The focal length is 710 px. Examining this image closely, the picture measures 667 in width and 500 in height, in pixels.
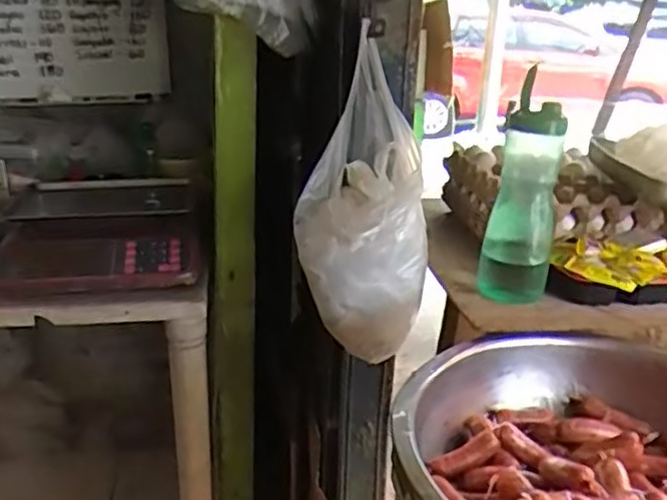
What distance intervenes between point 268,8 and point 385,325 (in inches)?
19.21

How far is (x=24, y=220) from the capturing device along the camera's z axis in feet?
4.527

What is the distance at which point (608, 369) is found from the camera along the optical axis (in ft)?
2.783

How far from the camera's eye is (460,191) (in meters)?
1.109

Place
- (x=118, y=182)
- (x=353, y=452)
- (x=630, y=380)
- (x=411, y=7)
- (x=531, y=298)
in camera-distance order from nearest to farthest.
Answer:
(x=630, y=380) < (x=531, y=298) < (x=411, y=7) < (x=353, y=452) < (x=118, y=182)

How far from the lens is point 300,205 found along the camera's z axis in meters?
0.967

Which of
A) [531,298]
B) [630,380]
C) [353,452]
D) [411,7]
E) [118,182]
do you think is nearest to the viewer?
[630,380]

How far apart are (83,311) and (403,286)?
496 mm

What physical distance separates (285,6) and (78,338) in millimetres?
789

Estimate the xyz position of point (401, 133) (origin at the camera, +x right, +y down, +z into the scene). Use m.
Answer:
(0.099, -0.171, 1.035)

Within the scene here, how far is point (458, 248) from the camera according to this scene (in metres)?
1.183

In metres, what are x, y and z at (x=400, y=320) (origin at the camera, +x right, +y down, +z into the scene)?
(0.092, 0.098, 0.975)

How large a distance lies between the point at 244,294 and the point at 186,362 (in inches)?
6.04

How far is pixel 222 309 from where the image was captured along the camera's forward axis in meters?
1.231

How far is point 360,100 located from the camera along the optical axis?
1.005 metres

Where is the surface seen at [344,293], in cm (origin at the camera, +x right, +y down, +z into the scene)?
(1.4, 5.8, 93.4)

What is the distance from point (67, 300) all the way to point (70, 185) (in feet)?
1.211

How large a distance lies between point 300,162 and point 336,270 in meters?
0.721

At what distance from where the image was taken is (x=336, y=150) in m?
0.958

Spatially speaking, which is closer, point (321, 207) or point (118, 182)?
point (321, 207)

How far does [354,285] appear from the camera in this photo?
0.928 meters

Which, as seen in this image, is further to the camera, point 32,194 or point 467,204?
point 32,194
